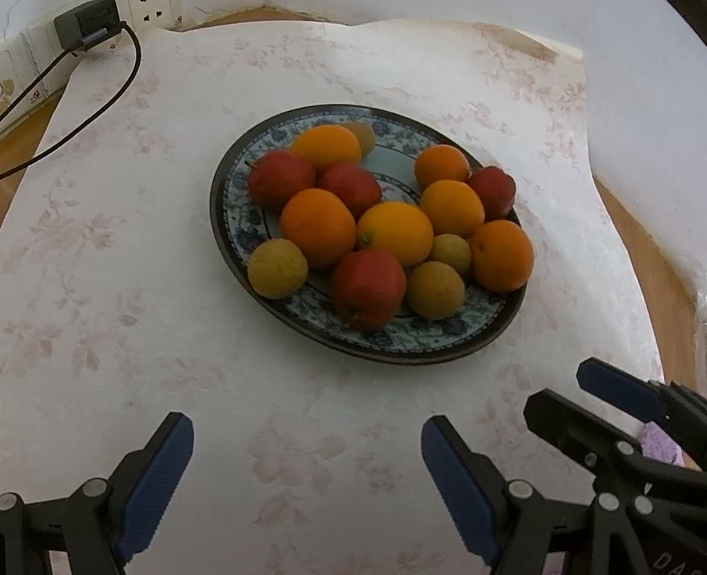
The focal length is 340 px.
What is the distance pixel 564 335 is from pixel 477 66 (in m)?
0.295

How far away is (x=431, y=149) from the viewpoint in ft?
0.617

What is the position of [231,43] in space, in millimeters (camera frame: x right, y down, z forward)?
(-102, -235, 246)

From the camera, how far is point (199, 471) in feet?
0.360

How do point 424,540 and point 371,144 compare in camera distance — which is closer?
point 424,540

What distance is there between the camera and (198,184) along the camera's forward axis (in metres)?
0.176

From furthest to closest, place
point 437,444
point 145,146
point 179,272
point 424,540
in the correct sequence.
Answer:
1. point 145,146
2. point 179,272
3. point 424,540
4. point 437,444

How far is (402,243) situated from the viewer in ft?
0.475

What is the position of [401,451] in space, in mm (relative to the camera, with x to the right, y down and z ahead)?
(22, 69, 134)

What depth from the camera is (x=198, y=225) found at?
0.162 meters

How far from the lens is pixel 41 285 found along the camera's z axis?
0.125 meters

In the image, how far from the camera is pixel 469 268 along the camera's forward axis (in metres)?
0.162

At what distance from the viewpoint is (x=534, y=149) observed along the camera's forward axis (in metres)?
0.295

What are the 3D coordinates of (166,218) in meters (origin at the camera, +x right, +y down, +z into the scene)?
(-0.098, -0.039, 0.160)

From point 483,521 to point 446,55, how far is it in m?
0.402

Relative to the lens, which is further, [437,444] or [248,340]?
[248,340]

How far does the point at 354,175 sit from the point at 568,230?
199mm

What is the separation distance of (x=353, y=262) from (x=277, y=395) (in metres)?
0.062

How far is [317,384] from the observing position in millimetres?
139

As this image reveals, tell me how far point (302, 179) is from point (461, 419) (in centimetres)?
13.4

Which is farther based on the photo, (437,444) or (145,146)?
(145,146)

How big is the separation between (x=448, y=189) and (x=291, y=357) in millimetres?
114

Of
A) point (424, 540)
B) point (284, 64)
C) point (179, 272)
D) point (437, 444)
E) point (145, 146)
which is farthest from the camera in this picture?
point (284, 64)
